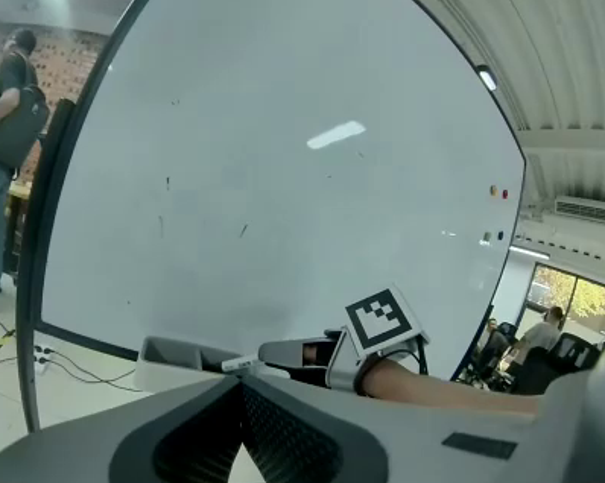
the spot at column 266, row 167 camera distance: 31 cm
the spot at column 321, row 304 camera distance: 39 cm
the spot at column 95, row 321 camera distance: 23 cm
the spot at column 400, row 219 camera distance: 44 cm
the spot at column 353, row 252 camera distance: 40 cm
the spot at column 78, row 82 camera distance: 132 cm
